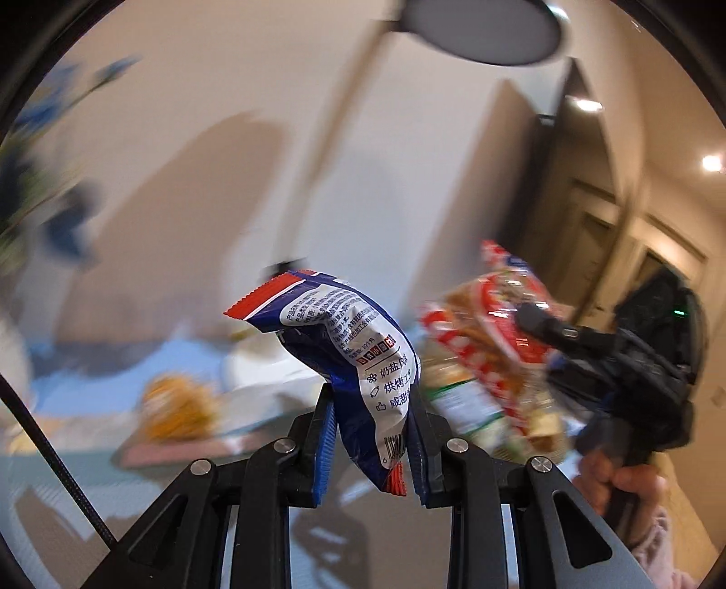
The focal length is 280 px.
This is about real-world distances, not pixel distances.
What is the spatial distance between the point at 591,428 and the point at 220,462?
32.2 cm

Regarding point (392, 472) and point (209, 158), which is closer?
point (392, 472)

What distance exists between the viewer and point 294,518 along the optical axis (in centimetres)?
18.8

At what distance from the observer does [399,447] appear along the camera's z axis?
0.311 feet

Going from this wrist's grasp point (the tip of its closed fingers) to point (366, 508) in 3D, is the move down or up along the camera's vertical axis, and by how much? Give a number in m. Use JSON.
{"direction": "down", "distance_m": 0.147}

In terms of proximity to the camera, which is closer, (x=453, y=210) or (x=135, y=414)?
(x=135, y=414)

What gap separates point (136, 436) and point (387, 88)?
481 millimetres

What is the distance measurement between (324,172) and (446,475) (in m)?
0.334

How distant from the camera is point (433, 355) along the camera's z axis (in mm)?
345

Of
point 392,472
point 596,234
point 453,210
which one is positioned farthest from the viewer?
point 596,234

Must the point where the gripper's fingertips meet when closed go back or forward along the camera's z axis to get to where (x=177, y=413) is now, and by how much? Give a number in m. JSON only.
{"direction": "forward", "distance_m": 0.073}

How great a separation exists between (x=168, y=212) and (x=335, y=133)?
21.4 centimetres

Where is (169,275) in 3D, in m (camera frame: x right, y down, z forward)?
(-0.236, -0.050, 0.278)

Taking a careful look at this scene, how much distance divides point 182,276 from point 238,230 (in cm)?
9.1

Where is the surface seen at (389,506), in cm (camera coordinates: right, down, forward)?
(2.6, 18.6, 22.6)

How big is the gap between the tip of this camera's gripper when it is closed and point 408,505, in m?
0.191

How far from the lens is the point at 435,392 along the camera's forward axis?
31.0 cm

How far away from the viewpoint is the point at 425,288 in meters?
0.546

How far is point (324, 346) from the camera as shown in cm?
10.3

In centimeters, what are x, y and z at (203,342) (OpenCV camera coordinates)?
(-21.7, 3.5, 33.5)

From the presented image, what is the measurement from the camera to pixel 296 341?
104 mm

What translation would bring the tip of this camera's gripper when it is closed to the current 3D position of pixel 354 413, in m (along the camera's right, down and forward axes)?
(-0.003, 0.001, -0.031)

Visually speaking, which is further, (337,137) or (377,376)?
(337,137)

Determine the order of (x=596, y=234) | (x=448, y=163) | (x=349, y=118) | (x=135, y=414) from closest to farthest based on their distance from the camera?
(x=135, y=414) < (x=349, y=118) < (x=448, y=163) < (x=596, y=234)

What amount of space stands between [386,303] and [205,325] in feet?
1.023

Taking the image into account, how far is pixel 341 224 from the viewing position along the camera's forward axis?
1.206 ft

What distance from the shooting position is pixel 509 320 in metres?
0.171
